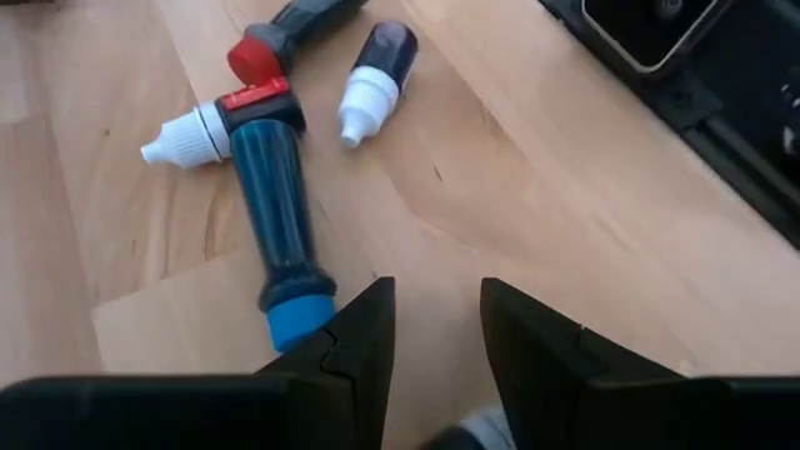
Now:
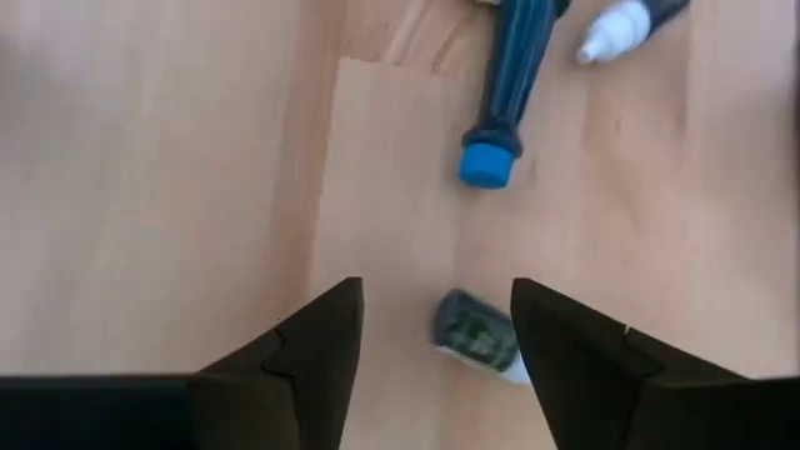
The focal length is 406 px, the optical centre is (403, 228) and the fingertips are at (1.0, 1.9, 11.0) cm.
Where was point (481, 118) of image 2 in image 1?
[269, 273]
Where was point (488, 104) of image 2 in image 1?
[267, 258]
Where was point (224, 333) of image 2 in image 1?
out of view
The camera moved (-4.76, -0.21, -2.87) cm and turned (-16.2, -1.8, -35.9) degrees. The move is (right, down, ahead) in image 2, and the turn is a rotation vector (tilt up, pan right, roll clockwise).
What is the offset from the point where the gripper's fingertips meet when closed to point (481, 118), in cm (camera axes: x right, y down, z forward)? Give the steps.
Same point in image 1: (269, 273)
Lens distortion: small
Corrected for the turn = (269, 273) rotated by (16.2, 1.8, 35.9) degrees = (312, 79)
Shift in x = 312 - 481 = -169 px
Pixels from centre = 312 - 403 = -91 px
Depth = (focal length * move right - pixels from centre * move ahead) / shift = (406 * (-4.76) - (-91) * (-2.87)) / (-169) = (-1932.56 - 261.17) / (-169) = -2193.73 / (-169) = 13.0 cm
Right of the camera = (x - centre x) * depth / focal length = (481 - 403) * 13.0 / 406 = 2.5 cm
Down from the camera = (y - centre y) * depth / focal length = (118 - 228) * 13.0 / 406 = -3.5 cm
From the fingertips = (right, down, depth) - fingertips = (2.5, -3.5, 13.0) - (1.0, 1.9, 11.0) = (1.5, -5.4, 2.0) cm
If I closed now, would that point be between the fingertips? no
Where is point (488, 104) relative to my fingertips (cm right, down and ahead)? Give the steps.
Same point in image 1: (267, 258)
Lens distortion: small
Corrected for the turn = (267, 258) rotated by (16.2, 1.8, 35.9) degrees = (319, 64)
Shift in x = 319 - 488 = -169 px
Pixels from centre = 319 - 403 = -84 px
Depth = (focal length * move right - pixels from centre * move ahead) / shift = (406 * (-4.76) - (-84) * (-2.87)) / (-169) = (-1932.56 - 241.08) / (-169) = -2173.64 / (-169) = 12.9 cm
Right of the camera = (x - centre x) * depth / focal length = (488 - 403) * 12.9 / 406 = 2.7 cm
Down from the camera = (y - centre y) * depth / focal length = (104 - 228) * 12.9 / 406 = -3.9 cm
From the fingertips = (right, down, depth) - fingertips = (2.7, -3.9, 12.9) - (1.0, 1.9, 11.0) = (1.7, -5.8, 1.9) cm
If I closed now, would that point be between the fingertips? no
